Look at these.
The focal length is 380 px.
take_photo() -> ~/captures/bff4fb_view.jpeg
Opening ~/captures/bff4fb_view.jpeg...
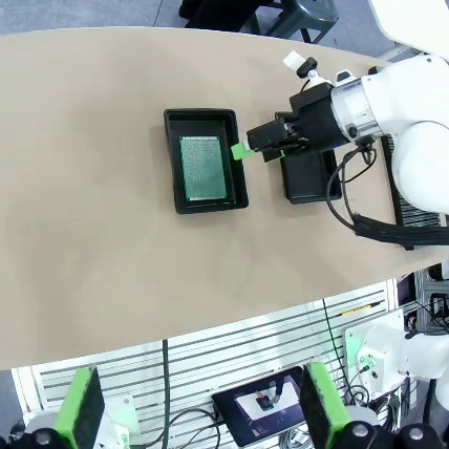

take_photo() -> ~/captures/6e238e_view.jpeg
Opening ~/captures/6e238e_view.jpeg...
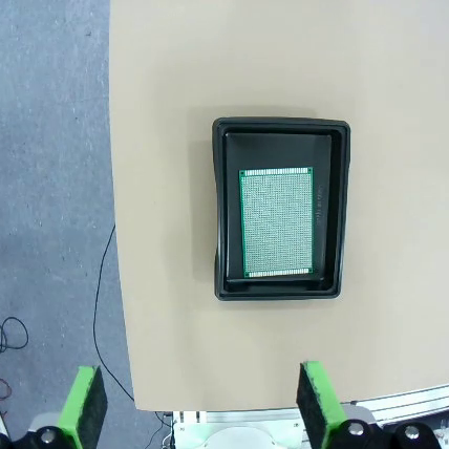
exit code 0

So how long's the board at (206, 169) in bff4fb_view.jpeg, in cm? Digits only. 11.9
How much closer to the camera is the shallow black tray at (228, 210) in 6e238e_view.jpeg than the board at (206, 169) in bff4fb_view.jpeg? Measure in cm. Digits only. 28.2
